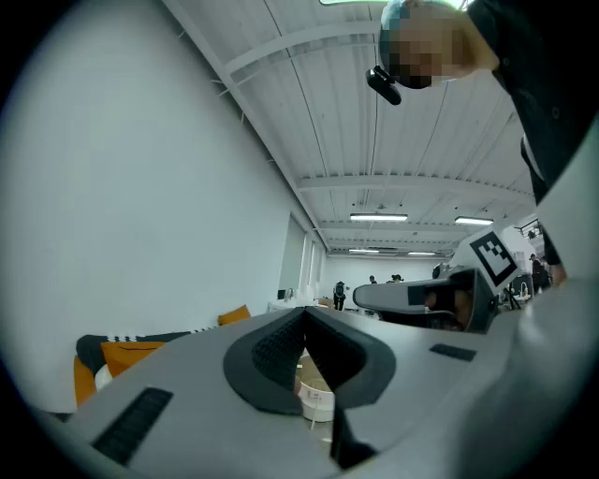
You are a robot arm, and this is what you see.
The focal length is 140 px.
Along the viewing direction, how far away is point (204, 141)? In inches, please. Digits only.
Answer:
35.4
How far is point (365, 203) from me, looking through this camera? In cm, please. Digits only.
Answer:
284.8
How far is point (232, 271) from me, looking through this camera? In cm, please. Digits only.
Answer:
128.4
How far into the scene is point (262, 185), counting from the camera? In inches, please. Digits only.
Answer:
69.0
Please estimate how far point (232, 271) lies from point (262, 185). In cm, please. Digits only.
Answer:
113.2
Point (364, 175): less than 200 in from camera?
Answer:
Yes.
